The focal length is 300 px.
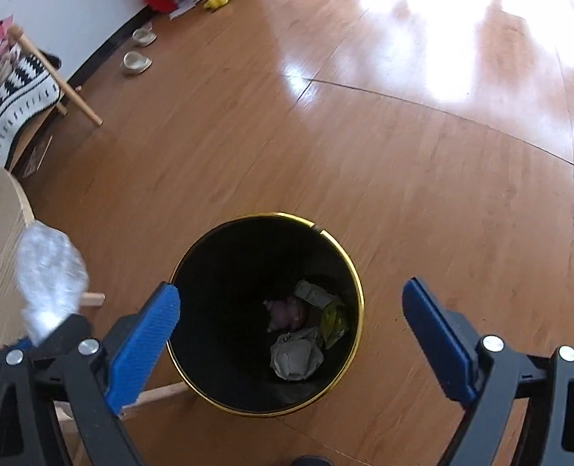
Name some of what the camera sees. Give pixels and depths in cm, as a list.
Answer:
- wooden floor (436, 158): 60.2 cm
- black bin (267, 316): 54.1 cm
- green wrapper (335, 321): 46.8 cm

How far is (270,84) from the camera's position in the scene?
844mm

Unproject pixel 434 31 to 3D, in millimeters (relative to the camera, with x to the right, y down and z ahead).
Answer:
(527, -700, 775)

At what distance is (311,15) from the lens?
975 mm

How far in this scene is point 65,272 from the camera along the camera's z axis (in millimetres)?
136

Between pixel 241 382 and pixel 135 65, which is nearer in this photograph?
pixel 241 382

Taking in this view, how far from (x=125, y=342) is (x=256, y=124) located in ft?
2.566

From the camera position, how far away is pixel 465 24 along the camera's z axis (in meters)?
0.758

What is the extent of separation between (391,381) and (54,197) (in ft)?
4.412

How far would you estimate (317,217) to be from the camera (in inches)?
24.77

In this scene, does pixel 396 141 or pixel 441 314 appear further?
pixel 396 141

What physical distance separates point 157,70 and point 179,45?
18.6 centimetres

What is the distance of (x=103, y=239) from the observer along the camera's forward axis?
786 mm

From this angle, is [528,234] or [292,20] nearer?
[528,234]

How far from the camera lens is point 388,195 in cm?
60.3

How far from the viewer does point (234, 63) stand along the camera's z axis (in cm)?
94.9

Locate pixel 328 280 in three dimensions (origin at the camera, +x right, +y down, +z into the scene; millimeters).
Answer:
(72, 85, 520)

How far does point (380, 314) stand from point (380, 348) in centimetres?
6.3
